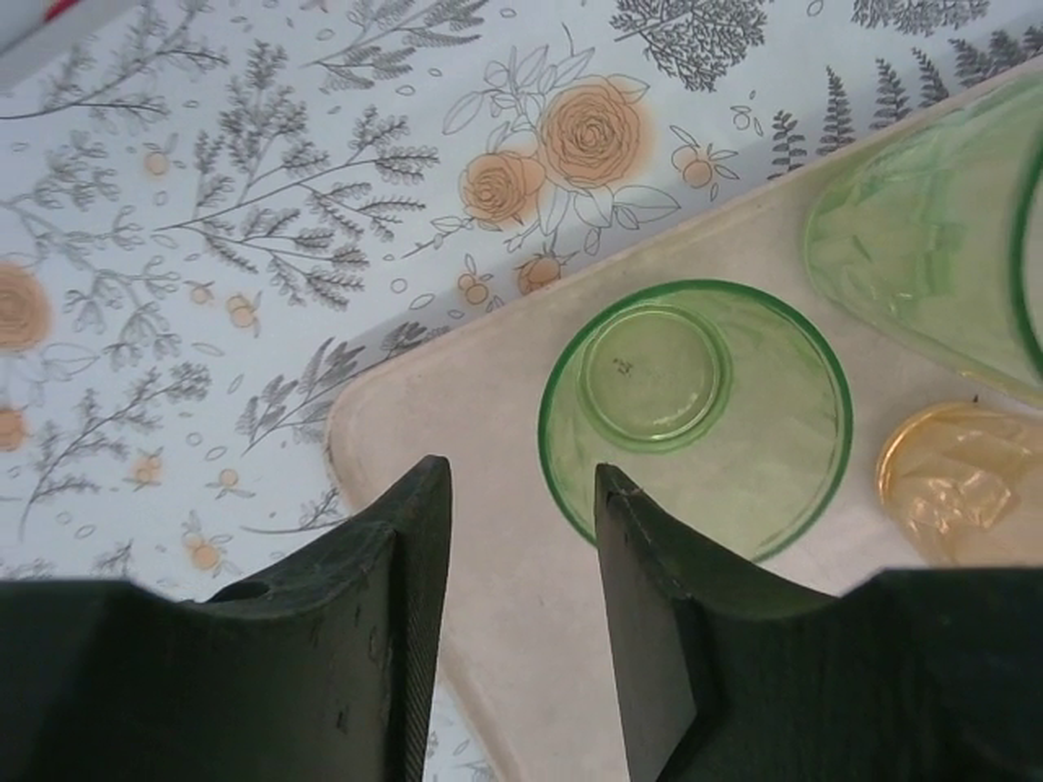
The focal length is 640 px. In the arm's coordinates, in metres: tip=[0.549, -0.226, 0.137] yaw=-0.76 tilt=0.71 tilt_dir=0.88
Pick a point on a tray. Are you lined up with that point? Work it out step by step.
Tray: at (473, 408)
Where the gripper would land, going straight down: (540, 392)
Offset right in the image ~ -0.028 m
Offset up in the image ~ -0.008 m
Image right, in the arm's axes = (cos(yaw), sin(yaw)) = (cos(-0.76), sin(-0.76)) = (0.725, -0.689)
Image up, in the arm's axes = (-sin(yaw), cos(yaw)) = (0.689, 0.725)
Move = offset right * image right + offset up * image up = -0.028 * (0.725, -0.689) + (-0.008) * (0.689, 0.725) = (-0.026, 0.013) m
Goal = tip + move = (0.549, -0.226) + (-0.026, 0.013) = (0.523, -0.213) m
Length of the move = sqrt((-0.026)**2 + 0.013**2) = 0.029 m
Lined up (within 0.02 m)? 0.029 >= 0.02, so no
